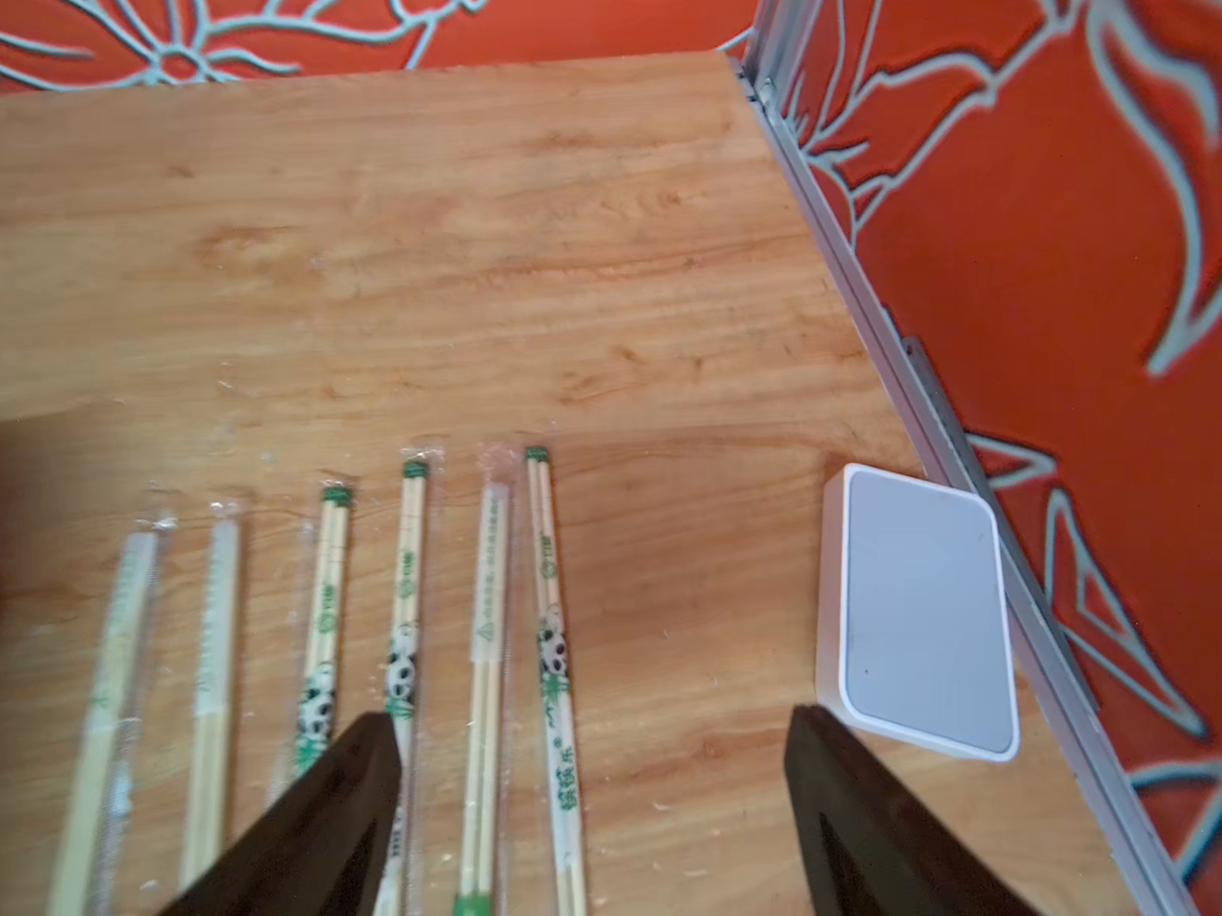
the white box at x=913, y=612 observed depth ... 0.22 meters
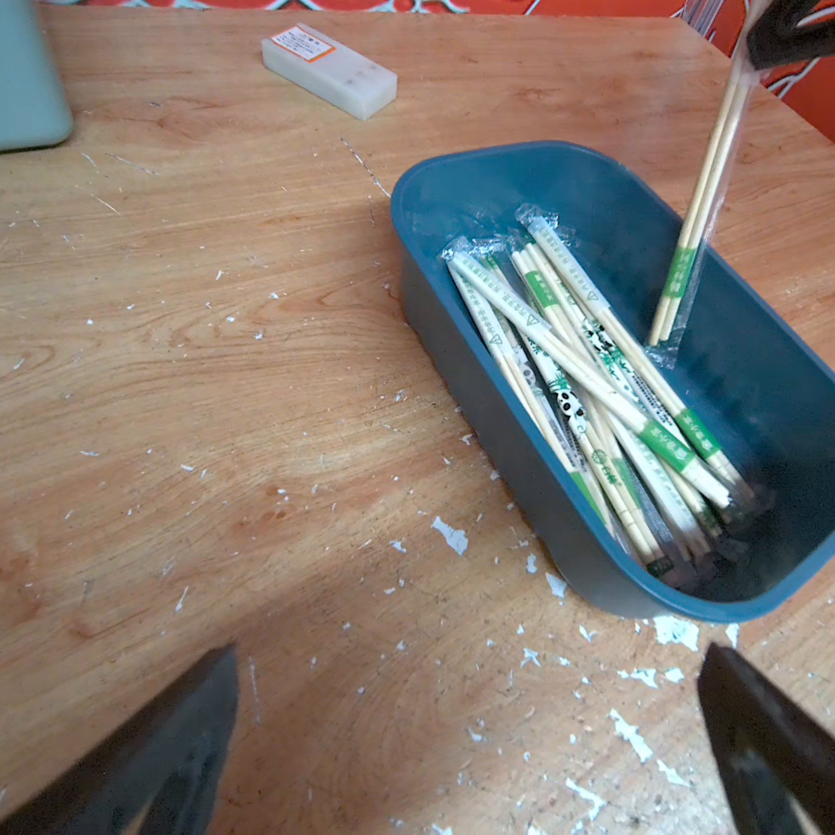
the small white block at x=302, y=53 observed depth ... 0.37 meters
